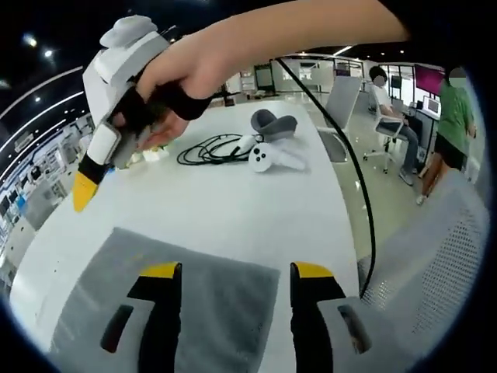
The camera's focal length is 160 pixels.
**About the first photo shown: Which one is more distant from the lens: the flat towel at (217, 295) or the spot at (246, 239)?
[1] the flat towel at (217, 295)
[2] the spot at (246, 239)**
[2] the spot at (246, 239)

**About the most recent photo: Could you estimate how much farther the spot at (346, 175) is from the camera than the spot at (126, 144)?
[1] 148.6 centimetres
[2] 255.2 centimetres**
[1] 148.6 centimetres

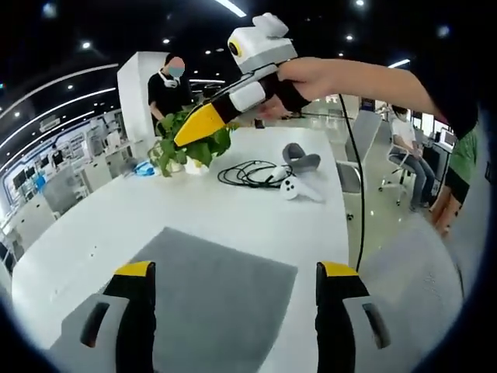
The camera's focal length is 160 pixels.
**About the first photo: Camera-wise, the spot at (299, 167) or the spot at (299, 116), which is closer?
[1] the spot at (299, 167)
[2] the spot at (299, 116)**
[1] the spot at (299, 167)

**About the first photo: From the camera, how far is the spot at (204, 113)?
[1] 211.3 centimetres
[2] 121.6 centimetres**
[2] 121.6 centimetres

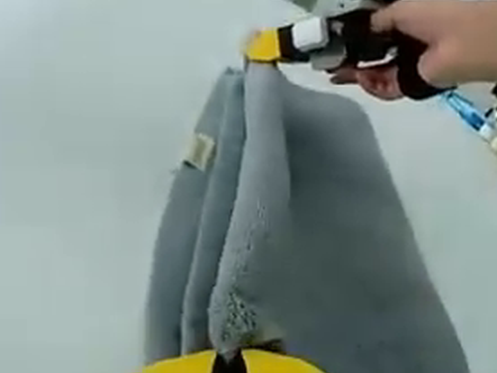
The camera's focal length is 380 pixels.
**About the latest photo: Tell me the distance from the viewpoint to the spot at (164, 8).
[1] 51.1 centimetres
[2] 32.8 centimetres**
[1] 51.1 centimetres

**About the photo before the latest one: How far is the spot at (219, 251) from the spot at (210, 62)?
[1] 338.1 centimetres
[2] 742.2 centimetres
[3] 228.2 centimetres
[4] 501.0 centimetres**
[4] 501.0 centimetres

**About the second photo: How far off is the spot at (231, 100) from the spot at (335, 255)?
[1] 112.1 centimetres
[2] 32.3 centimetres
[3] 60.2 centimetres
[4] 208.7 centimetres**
[2] 32.3 centimetres

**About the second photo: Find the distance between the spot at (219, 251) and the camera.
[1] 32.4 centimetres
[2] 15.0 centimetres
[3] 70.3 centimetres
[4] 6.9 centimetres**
[1] 32.4 centimetres

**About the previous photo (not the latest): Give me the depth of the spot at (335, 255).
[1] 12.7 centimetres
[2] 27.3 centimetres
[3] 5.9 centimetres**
[2] 27.3 centimetres

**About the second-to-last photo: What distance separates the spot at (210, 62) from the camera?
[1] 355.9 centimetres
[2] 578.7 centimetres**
[1] 355.9 centimetres

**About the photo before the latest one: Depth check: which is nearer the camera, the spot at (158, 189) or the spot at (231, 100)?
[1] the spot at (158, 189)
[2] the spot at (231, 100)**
[2] the spot at (231, 100)

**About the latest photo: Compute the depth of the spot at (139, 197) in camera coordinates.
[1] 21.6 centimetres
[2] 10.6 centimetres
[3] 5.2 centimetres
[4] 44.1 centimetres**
[1] 21.6 centimetres

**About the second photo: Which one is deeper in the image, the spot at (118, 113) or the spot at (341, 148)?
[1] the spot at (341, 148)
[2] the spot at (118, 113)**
[2] the spot at (118, 113)

